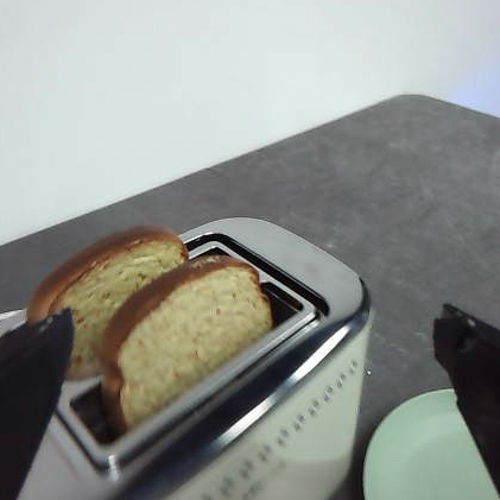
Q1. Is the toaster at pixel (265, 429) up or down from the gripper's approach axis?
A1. down

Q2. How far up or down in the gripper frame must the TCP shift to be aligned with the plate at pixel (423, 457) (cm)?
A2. 27.3 down

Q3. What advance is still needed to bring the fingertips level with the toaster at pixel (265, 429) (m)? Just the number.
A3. 0.116

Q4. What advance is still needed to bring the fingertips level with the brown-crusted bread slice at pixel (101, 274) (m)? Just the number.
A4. 0.168

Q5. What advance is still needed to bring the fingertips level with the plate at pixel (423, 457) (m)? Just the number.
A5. 0.235

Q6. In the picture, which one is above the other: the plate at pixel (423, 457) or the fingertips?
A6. the fingertips

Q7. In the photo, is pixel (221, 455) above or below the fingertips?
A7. below

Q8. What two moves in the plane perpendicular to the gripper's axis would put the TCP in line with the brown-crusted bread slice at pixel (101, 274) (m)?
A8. 0.091 to the left / 0.071 down

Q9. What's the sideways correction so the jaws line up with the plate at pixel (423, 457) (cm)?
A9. 13.7 to the right

